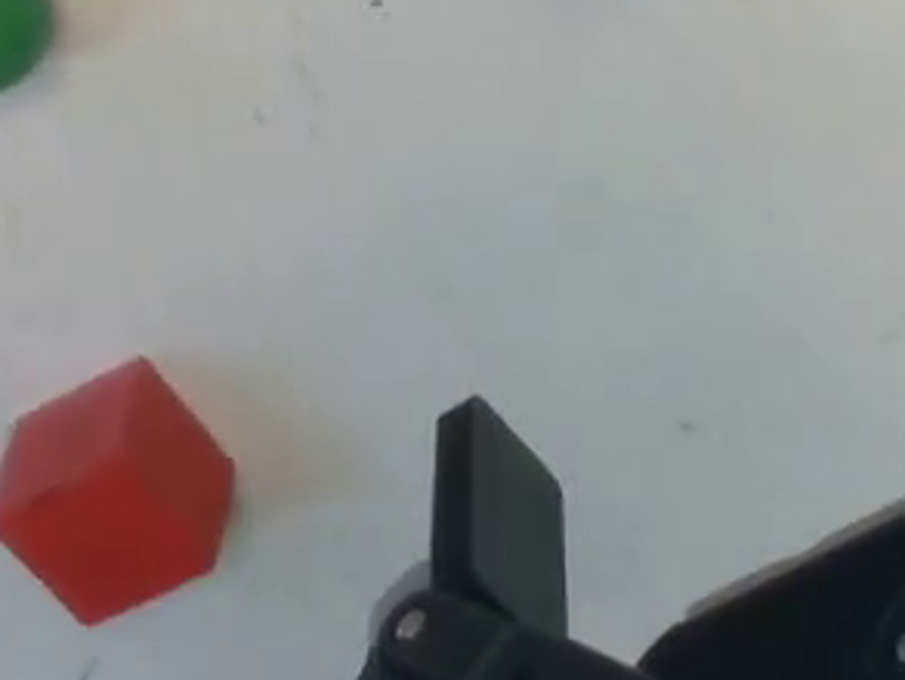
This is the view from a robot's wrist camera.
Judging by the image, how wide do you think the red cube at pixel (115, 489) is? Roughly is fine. 7 centimeters.
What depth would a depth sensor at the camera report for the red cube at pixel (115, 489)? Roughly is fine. 54 centimeters.
